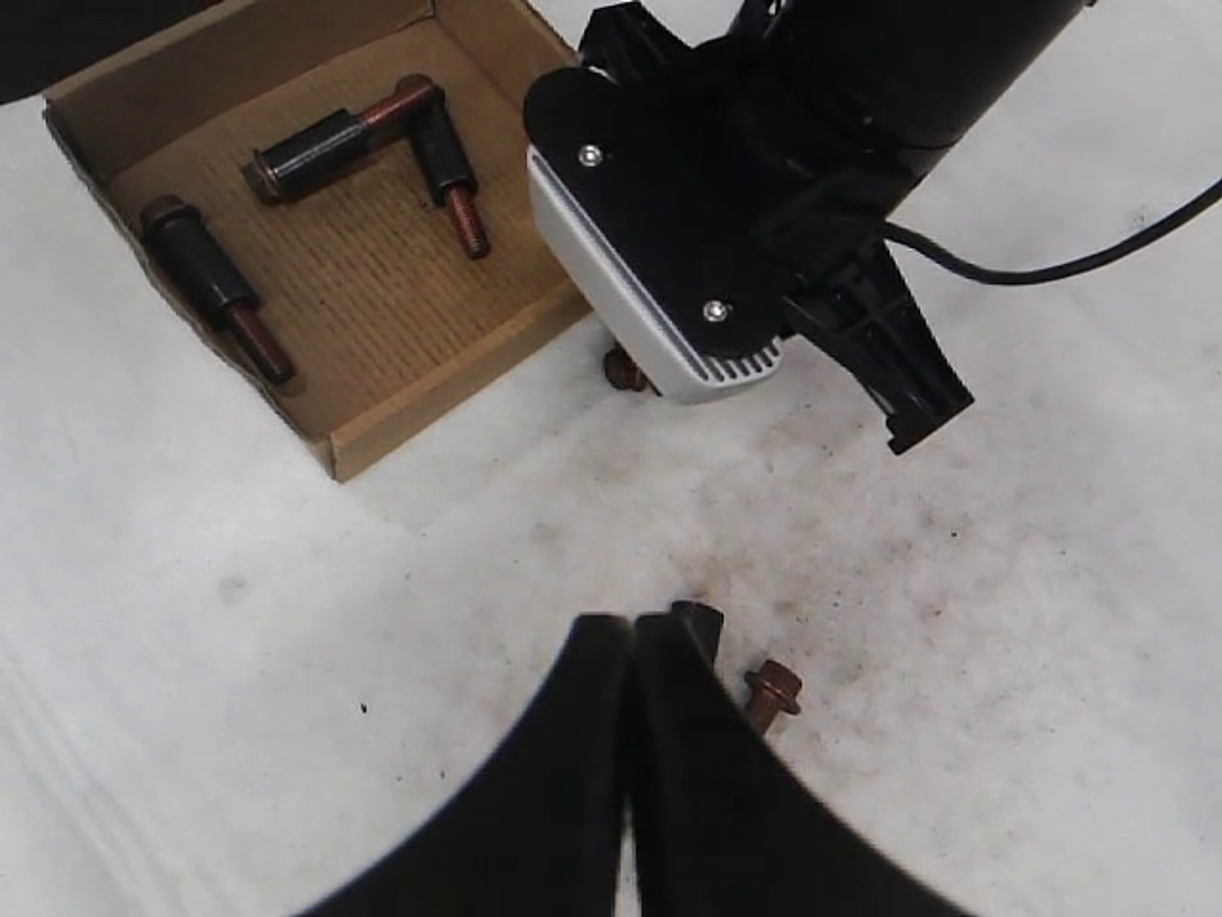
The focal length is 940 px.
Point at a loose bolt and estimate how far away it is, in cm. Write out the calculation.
Location: (776, 686)
Edge pixels: (773, 660), (773, 725)
Span in pixels = 725 - 660 = 65 px
Physical span ≈ 2.0 cm
Distance = focal length · physical span / span in pixels = 940 · 2.0 / 65 = 28.9 cm
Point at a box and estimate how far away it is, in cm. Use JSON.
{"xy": [459, 392], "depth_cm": 31.7}
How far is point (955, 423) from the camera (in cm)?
36.8
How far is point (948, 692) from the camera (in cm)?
32.7
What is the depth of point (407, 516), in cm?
31.4
